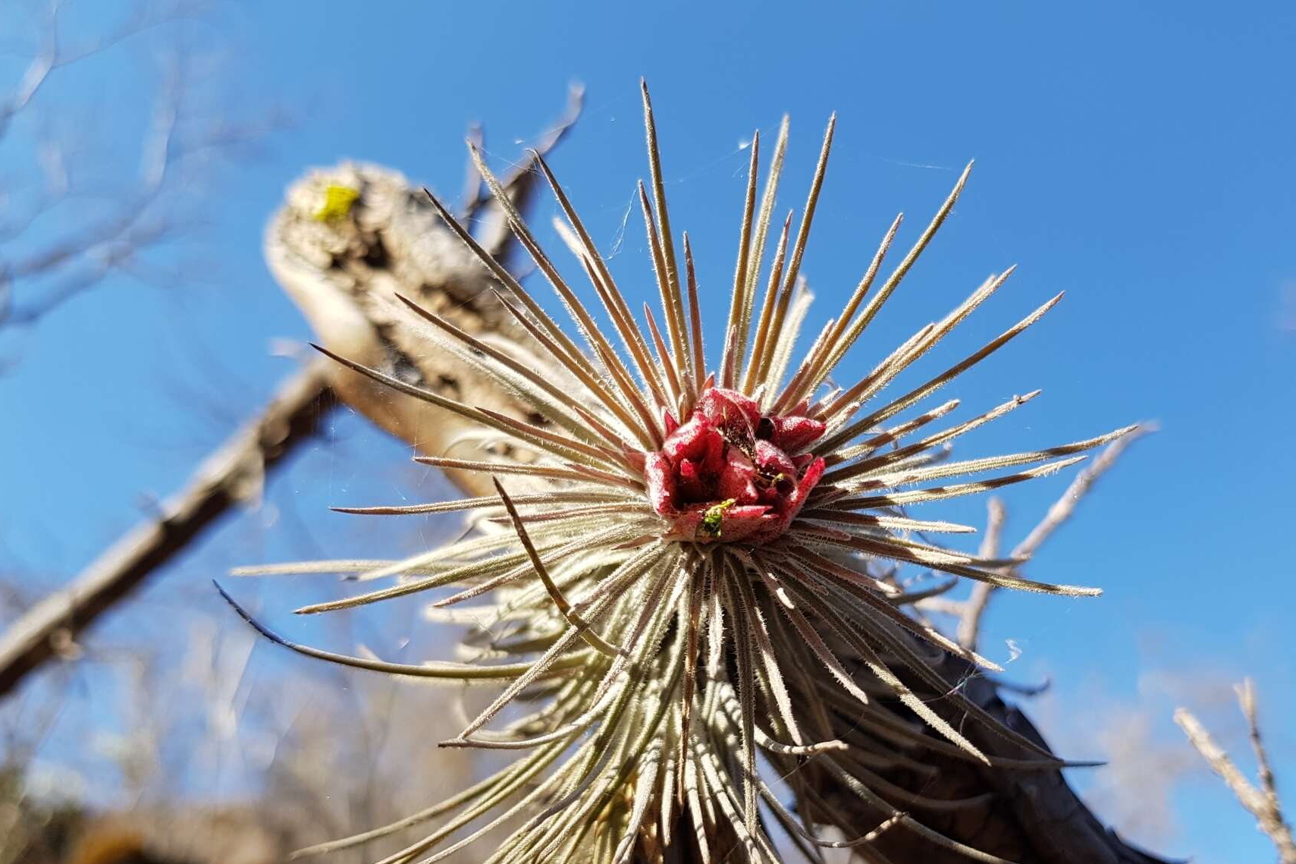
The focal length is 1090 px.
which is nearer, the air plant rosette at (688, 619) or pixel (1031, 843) the air plant rosette at (688, 619)
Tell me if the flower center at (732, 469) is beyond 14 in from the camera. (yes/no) no
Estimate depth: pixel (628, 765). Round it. approx. 19 cm
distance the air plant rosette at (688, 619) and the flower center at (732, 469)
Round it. approx. 3 cm
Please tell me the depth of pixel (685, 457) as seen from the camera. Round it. approx. 17 cm
